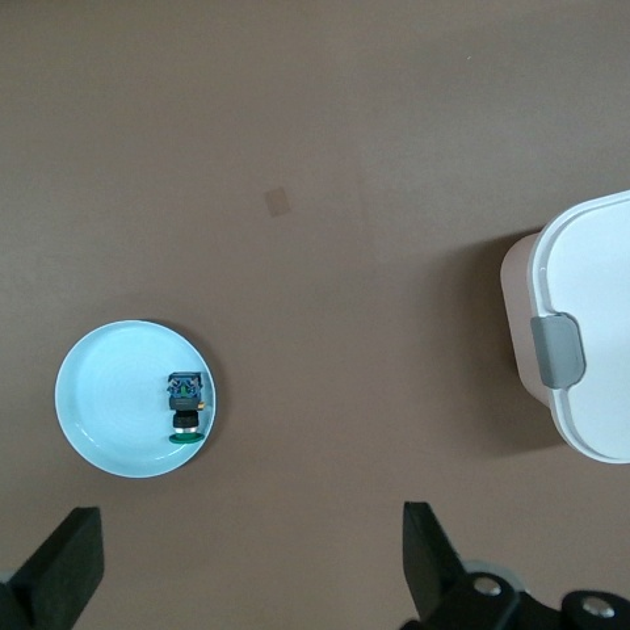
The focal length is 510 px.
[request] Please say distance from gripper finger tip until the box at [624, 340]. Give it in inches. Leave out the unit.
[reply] 15.8
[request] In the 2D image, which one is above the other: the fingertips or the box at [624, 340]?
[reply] the box at [624, 340]
